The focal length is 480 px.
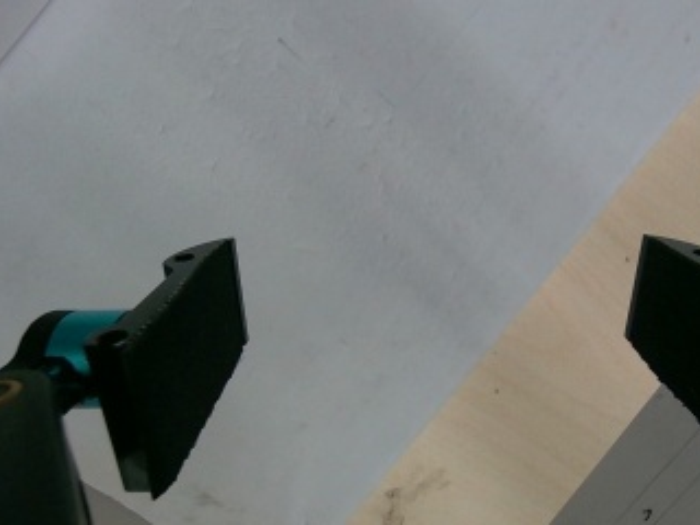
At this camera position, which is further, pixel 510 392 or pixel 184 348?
pixel 510 392

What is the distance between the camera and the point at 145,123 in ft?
0.759

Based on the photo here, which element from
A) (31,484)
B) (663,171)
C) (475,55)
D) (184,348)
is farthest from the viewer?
(663,171)

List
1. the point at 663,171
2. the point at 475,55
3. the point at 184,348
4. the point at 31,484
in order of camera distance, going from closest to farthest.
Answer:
the point at 31,484, the point at 184,348, the point at 475,55, the point at 663,171

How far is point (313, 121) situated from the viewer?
235mm

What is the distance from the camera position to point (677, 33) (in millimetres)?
236

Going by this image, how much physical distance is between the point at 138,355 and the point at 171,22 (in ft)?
0.682

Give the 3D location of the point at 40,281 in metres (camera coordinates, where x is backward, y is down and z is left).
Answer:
(-0.237, 0.009, 0.146)

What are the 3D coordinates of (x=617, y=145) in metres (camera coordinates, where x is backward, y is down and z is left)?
(-0.241, -0.062, -0.143)

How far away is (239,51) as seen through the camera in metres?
0.230

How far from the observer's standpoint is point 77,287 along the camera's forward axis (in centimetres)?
23.8

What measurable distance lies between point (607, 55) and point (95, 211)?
26.7 cm

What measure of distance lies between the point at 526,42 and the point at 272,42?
127mm

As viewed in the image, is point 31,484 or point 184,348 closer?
point 31,484

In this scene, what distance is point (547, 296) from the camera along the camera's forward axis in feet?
0.865

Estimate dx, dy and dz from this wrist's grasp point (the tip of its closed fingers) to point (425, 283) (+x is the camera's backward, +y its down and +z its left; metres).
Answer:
(-0.134, 0.004, -0.022)

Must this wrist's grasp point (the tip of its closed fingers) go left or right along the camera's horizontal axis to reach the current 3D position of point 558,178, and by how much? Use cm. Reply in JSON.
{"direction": "right", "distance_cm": 9.2}

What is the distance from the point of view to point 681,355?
3.29 inches

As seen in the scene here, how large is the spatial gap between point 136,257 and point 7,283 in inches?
2.35

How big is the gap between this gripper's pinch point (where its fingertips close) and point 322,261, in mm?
135

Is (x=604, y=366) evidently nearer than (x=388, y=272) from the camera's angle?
No

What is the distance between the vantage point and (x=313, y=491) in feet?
0.838

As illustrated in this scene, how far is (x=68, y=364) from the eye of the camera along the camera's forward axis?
0.243 ft

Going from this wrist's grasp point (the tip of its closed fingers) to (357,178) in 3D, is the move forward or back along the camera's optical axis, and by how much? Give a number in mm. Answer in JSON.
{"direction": "forward", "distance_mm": 127}

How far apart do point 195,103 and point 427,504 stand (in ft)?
0.826

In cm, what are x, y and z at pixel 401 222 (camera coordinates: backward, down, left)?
(-24.1, -2.1, -2.7)

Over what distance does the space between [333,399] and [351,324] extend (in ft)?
0.133
